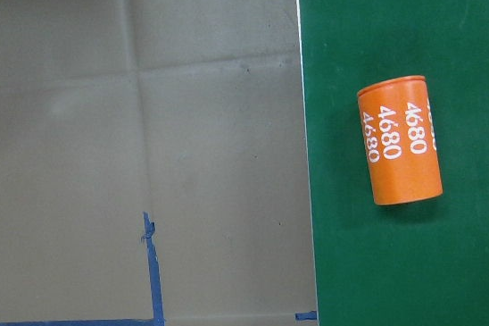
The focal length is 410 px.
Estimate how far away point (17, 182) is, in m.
0.425
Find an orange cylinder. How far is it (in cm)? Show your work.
Pixel: (394, 105)
Edge pixels: (389, 80), (409, 201)
Apparent span = √((409 - 389)² + (201 - 80)²) = 123 px
True span ≈ 8.3 cm
Depth = focal length · true span / apparent span = 410 · 8.3 / 123 = 27.7 cm
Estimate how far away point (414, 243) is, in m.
0.310
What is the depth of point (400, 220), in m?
0.310
